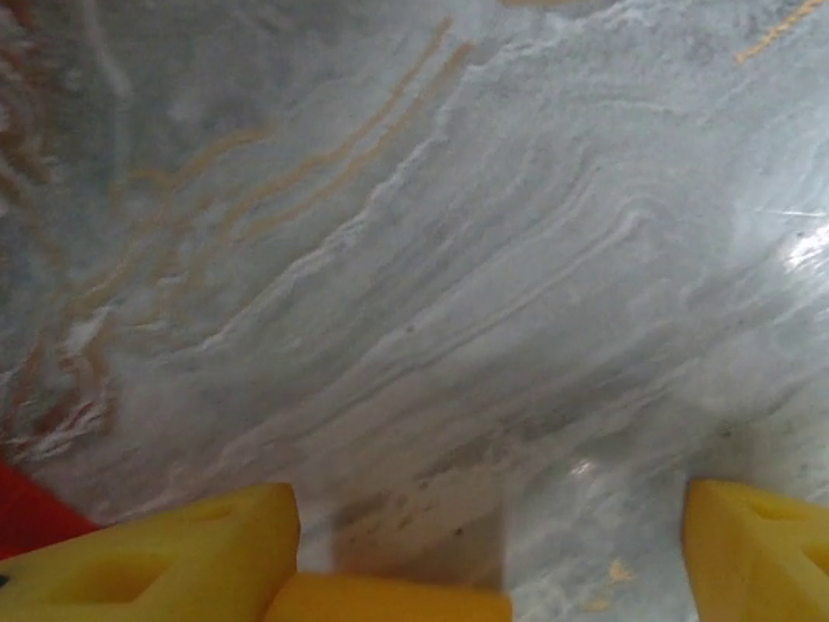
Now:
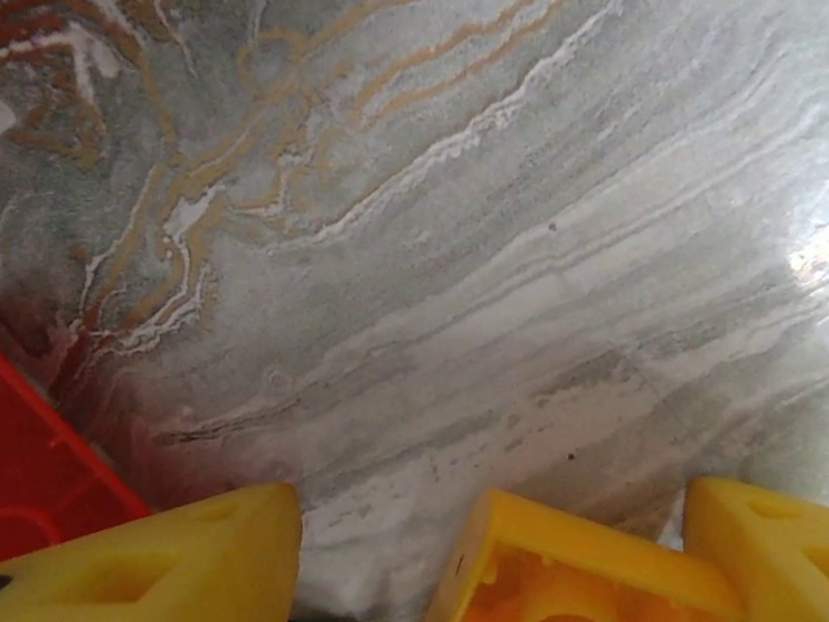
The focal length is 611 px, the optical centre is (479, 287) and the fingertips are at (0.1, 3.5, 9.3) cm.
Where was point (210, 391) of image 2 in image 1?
[122, 488]
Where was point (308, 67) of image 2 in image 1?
[173, 201]
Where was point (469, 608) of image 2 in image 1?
out of view
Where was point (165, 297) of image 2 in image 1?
[71, 405]
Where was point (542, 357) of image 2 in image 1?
[418, 445]
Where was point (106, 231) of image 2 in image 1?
[12, 350]
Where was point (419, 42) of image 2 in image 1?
[270, 174]
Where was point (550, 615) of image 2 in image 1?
out of view
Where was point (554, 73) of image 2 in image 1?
[393, 195]
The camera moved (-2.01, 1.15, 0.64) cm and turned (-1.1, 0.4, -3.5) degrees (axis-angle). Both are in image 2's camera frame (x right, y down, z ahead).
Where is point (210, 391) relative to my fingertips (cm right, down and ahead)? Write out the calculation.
Same point in image 1: (122, 488)
Lens distortion: small
Corrected for the turn = (122, 488) rotated by (1.1, -0.4, 3.5) degrees = (107, 454)
Shift in x = 107 - 210 = -103 px
Pixels from centre = 107 - 479 = -372 px
Depth = (focal length * move right - pixels from centre * move ahead) / shift = (611 * (-2.01) - (-372) * 0.64) / (-103) = (-1228.11 - (-238.08)) / (-103) = -990.03 / (-103) = 9.6 cm
Right of the camera = (x - centre x) * depth / focal length = (210 - 479) * 9.6 / 611 = -4.2 cm
Down from the camera = (y - centre y) * depth / focal length = (391 - 287) * 9.6 / 611 = 1.6 cm
Offset = (right, down, depth) - fingertips = (-4.2, 1.6, 9.6) - (0.1, 3.5, 9.3) = (-4.3, -1.9, 0.3) cm
If I closed now, would that point be between the fingertips? maybe
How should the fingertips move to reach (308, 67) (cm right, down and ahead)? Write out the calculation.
Same point in image 1: (173, 201)
Lens distortion: small
Corrected for the turn = (173, 201) rotated by (1.1, -0.4, 3.5) degrees = (173, 170)
Shift in x = 173 - 308 = -135 px
Pixels from centre = 173 - 479 = -306 px
Depth = (focal length * move right - pixels from centre * move ahead) / shift = (611 * (-2.01) - (-306) * 0.64) / (-135) = (-1228.11 - (-195.84)) / (-135) = -1032.27 / (-135) = 7.6 cm
Right of the camera = (x - centre x) * depth / focal length = (308 - 479) * 7.6 / 611 = -2.1 cm
Down from the camera = (y - centre y) * depth / focal length = (67 - 287) * 7.6 / 611 = -2.7 cm
Offset = (right, down, depth) - fingertips = (-2.1, -2.7, 7.6) - (0.1, 3.5, 9.3) = (-2.2, -6.2, -1.7) cm
If I closed now, would that point be between the fingertips? no
